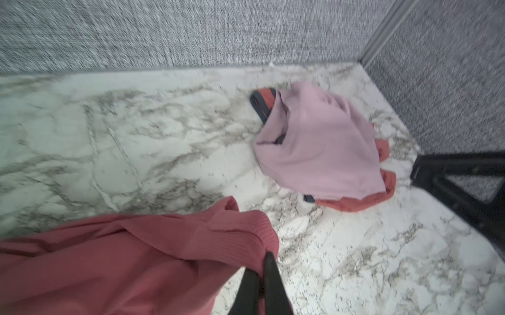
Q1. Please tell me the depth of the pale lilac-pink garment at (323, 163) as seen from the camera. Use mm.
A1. Roughly 327 millimeters.

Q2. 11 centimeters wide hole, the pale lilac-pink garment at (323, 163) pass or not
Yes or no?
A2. no

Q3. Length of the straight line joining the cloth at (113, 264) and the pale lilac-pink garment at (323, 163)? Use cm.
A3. My estimate is 33.5 centimeters.

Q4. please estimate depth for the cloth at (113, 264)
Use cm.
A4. Somewhere near 21.1 centimeters.

